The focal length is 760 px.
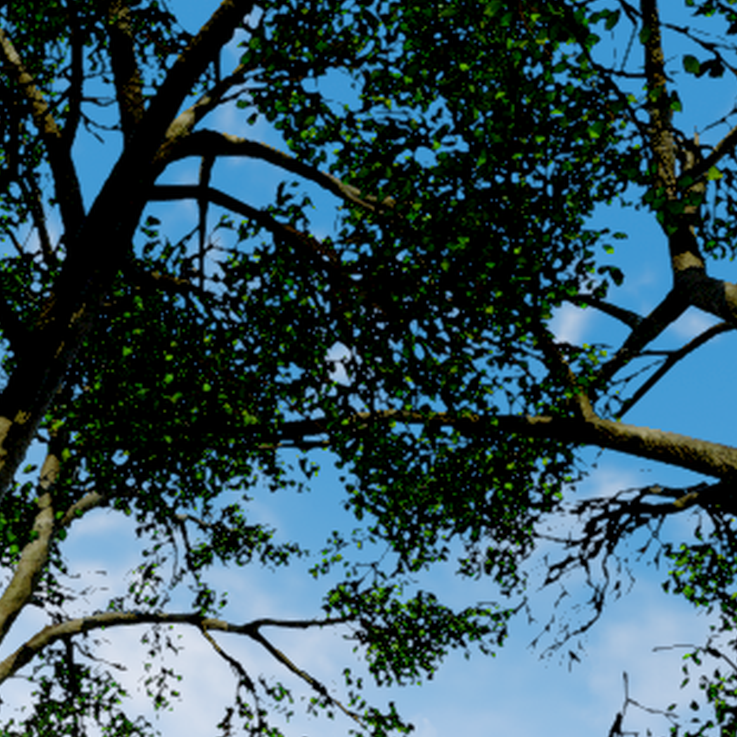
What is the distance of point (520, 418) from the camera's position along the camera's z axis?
44.6 ft

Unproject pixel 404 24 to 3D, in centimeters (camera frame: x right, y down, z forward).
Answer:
(33, -403, 1058)

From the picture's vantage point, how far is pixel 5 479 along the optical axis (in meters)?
7.98

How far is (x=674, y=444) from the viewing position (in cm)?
1101

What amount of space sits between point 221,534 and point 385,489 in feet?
68.5

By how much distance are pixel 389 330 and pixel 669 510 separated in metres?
5.42

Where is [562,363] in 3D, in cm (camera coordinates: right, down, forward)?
(272, 11, 1160)

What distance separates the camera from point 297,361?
14437 mm

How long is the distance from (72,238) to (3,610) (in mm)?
14301

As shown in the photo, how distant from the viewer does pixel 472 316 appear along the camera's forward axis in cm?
2019

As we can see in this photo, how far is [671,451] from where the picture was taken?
1104 cm

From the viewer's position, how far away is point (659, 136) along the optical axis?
15.9 meters

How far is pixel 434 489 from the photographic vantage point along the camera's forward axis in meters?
12.8

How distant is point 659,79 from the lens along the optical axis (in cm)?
1613

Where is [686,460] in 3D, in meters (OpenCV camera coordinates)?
(4.22, 1.41, 10.78)
